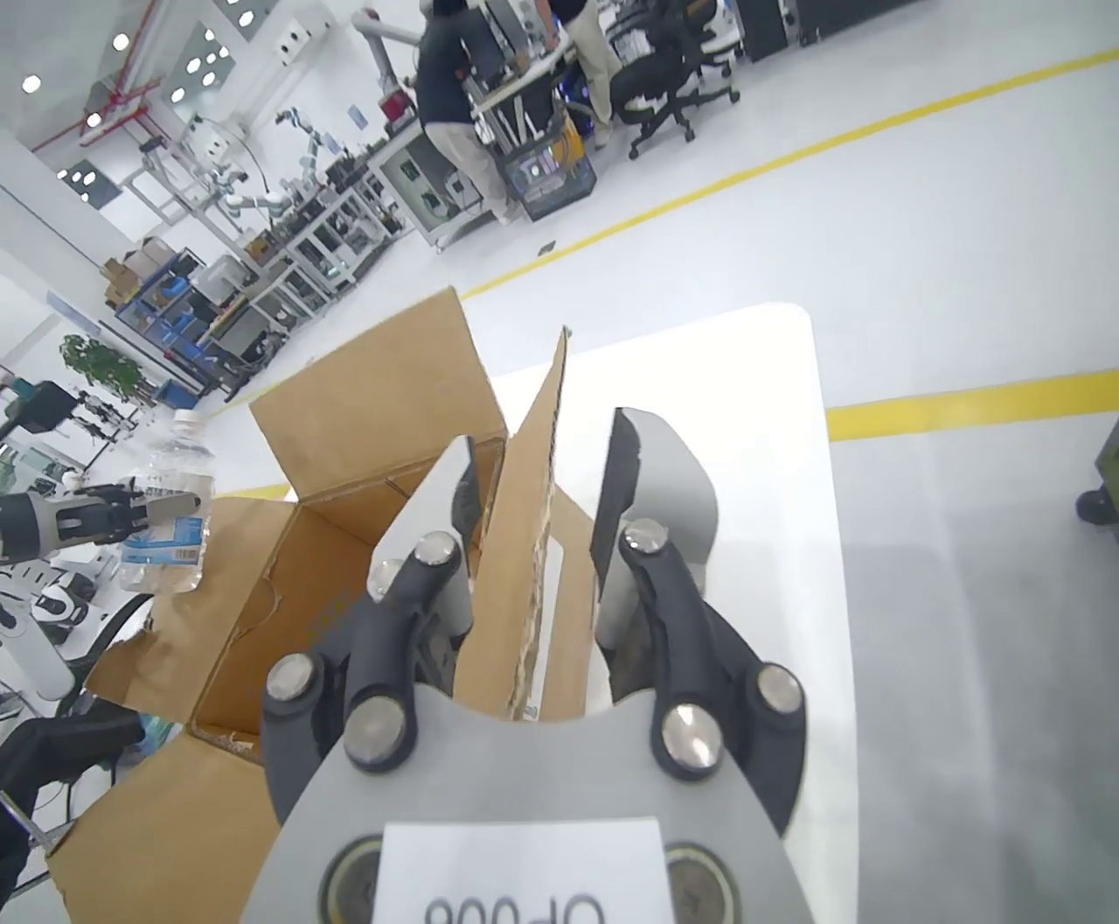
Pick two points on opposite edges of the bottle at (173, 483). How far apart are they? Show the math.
Physical size: about 18.2 cm
Edge pixels: (156, 592), (185, 410)
Apparent size = sqrt((185 - 156)^2 + (592 - 410)^2) = 184 px
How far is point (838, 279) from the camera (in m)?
1.24
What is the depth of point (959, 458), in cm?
79.5
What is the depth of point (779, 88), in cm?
218.9
